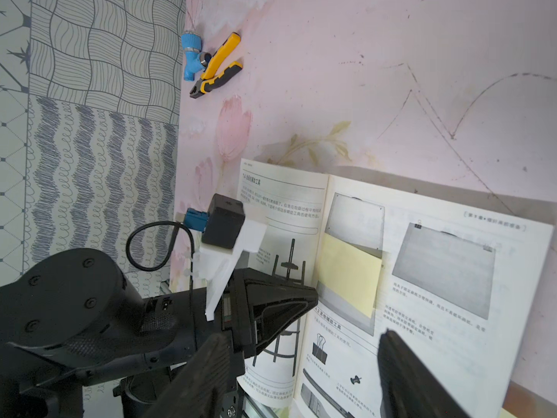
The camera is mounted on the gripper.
- Guess how far the spot at x=401, y=307 is from the lens. Give it in mm. No need to be exact.
- 221 millimeters
- Work out which of the spot at x=532, y=200 and the spot at x=203, y=299 is closer to the camera.
- the spot at x=532, y=200
- What's the camera depth reading for the spot at x=86, y=16, in mm? No need to be exact.
- 540 millimeters
- Guess how far the spot at x=15, y=224 is from the lens. Give it in mm. No need to be exact.
- 535 millimeters
- What distance is the spot at x=210, y=297 from the camera at, in mm? No need to be exact.
- 226 millimeters
- Next, the distance between the spot at x=203, y=299 and the spot at x=210, y=297. Give it in mm. No need to be exact.
- 19 millimeters
- Tell me the distance from the camera to the spot at x=393, y=120. Give it in mm. No need to be exact.
- 232 millimeters
- how far between the spot at x=393, y=120 and the spot at x=532, y=200
Give it in mm. No need to be exact.
- 121 millimeters
